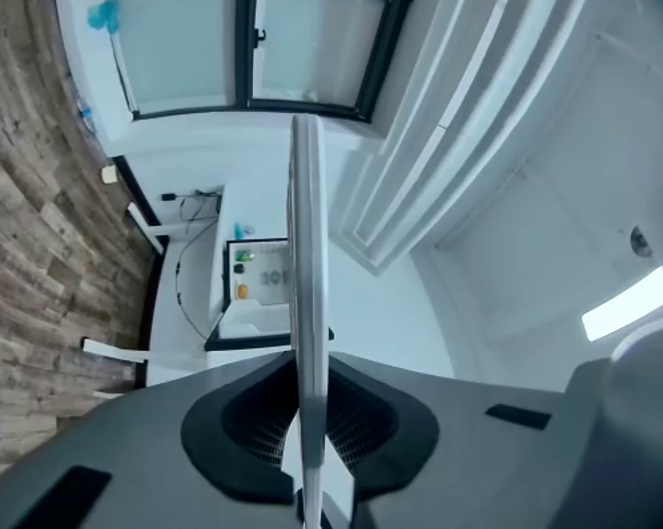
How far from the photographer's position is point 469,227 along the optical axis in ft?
6.479

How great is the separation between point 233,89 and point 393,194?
1.318 m

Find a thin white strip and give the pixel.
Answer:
(305, 295)

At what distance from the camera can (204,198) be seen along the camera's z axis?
4.002ft

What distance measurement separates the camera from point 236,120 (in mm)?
909

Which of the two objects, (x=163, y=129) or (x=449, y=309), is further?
(x=449, y=309)

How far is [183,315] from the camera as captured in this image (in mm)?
1219

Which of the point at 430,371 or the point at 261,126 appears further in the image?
the point at 430,371

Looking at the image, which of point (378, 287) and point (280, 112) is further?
point (378, 287)

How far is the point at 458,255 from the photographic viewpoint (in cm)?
213.6

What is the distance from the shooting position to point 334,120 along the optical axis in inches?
45.27

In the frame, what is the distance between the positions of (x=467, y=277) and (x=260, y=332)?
218.4cm

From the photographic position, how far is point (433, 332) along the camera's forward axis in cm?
171.2

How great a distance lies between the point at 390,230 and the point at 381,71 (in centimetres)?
115.5

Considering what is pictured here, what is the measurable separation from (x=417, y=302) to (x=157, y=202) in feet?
7.723

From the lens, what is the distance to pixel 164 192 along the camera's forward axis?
108.2 cm

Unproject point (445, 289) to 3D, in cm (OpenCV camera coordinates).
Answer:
(118.4, 26.4, 198.6)

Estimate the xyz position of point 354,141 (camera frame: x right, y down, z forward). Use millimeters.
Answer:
(161, -764, 1127)
